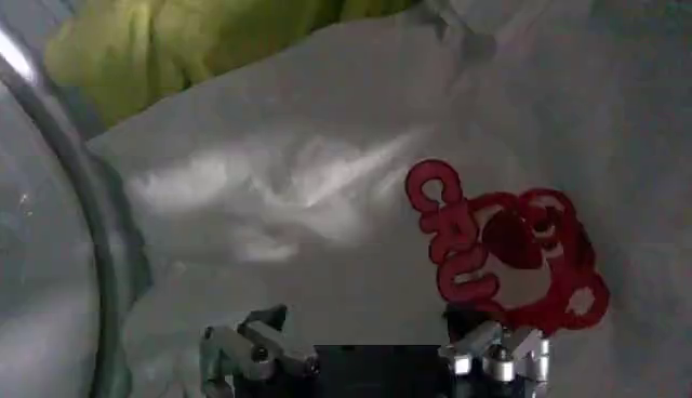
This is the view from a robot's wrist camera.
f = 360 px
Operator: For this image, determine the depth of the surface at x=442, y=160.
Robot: 241 mm.
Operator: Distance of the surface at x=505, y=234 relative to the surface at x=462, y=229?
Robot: 27 mm.
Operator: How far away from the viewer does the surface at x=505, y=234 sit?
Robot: 228 mm.
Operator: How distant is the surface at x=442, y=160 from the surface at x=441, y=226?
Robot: 44 mm.
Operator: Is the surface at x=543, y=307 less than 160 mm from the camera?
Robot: No.
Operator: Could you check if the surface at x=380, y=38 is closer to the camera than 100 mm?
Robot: No.
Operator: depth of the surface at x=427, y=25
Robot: 224 mm.
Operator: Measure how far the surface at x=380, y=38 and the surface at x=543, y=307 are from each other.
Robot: 197 mm.
